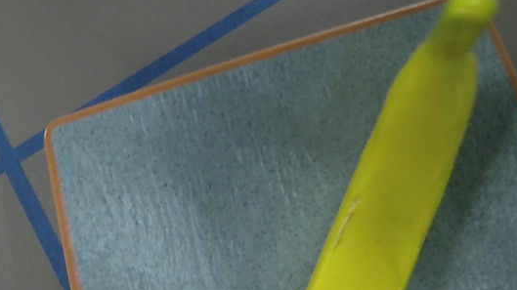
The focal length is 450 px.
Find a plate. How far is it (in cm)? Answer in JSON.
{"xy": [181, 243], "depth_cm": 20.4}
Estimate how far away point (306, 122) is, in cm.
21.0
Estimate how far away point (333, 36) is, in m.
0.221
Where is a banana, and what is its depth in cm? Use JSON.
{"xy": [386, 243], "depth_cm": 18.4}
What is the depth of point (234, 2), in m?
0.260
